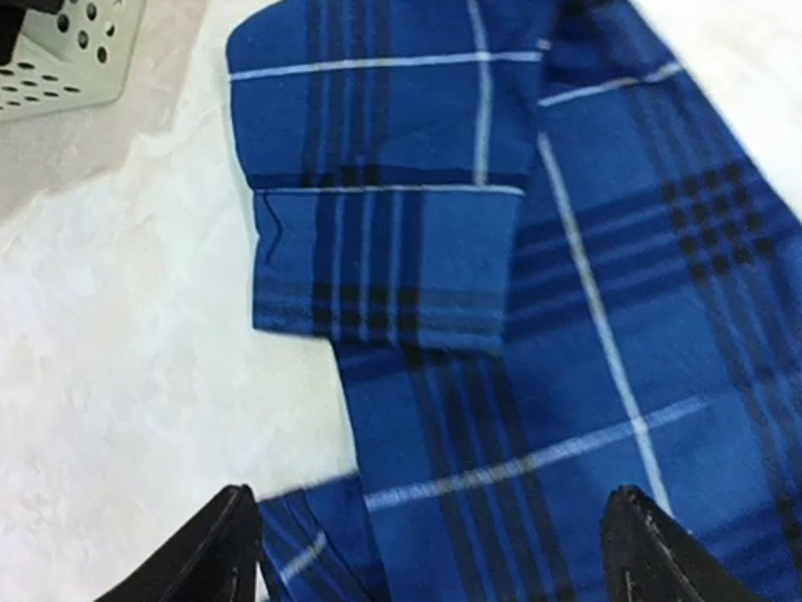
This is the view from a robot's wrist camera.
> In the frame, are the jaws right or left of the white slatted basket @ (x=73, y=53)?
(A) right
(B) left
(A) right
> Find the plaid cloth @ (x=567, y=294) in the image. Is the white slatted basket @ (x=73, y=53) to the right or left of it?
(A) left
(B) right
(A) left
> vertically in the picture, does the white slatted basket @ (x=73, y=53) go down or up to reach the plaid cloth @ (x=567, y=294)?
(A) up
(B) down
(B) down
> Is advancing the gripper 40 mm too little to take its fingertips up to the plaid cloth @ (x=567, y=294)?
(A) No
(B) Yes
(B) Yes
